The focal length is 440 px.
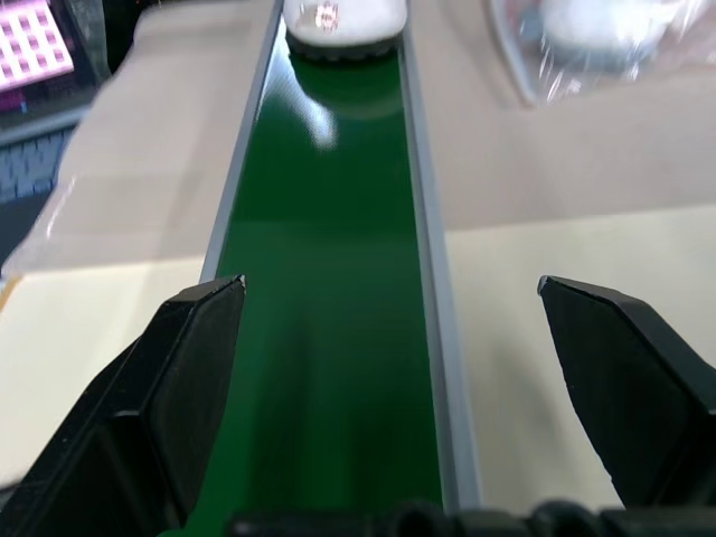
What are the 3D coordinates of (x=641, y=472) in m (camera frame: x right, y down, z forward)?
(0.045, 0.032, 0.069)

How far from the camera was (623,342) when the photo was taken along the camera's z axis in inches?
2.89

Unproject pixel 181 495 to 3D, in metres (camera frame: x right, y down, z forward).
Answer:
(-0.027, 0.034, 0.067)

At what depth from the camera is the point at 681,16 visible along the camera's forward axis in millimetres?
288

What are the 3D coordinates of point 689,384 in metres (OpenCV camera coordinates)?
(0.047, 0.016, 0.061)

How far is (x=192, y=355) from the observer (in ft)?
0.232

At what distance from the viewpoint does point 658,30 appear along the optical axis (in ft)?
0.947

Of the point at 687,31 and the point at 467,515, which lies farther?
the point at 687,31

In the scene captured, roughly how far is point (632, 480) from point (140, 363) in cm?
8.0

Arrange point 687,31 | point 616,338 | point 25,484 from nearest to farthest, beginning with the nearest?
point 25,484 → point 616,338 → point 687,31

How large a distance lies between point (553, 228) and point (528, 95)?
12.8 centimetres

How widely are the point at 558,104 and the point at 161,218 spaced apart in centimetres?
27.0

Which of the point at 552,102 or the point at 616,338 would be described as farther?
the point at 552,102

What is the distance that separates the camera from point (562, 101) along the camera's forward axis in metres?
0.297

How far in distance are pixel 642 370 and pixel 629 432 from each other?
0.036ft

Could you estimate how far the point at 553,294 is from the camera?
100 millimetres

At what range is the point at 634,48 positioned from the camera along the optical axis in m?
0.292

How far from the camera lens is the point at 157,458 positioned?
2.41 inches

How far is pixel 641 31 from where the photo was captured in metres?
0.290

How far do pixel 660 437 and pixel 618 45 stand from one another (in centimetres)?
31.9

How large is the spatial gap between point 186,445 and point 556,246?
200 millimetres

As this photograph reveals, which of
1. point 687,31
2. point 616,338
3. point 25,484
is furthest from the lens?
point 687,31
